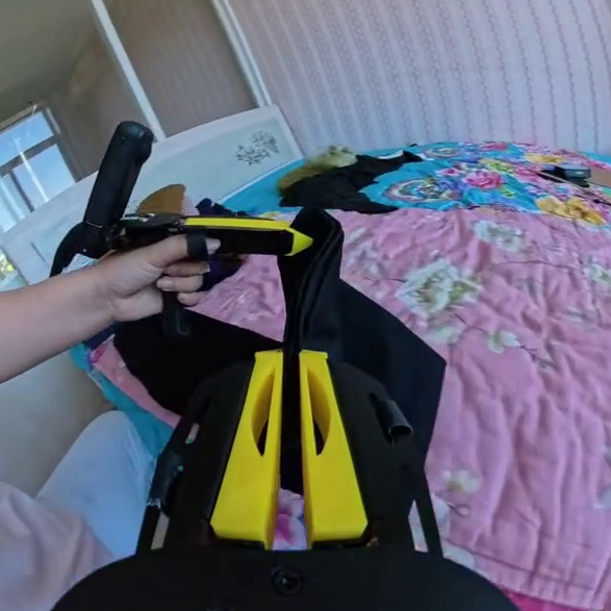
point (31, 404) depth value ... 1.2 meters.
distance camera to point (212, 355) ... 0.6 meters.
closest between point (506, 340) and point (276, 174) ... Point (506, 340).
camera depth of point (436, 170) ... 1.2 meters.
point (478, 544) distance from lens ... 0.2 meters.
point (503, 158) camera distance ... 1.2 meters.
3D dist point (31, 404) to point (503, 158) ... 3.0 meters.
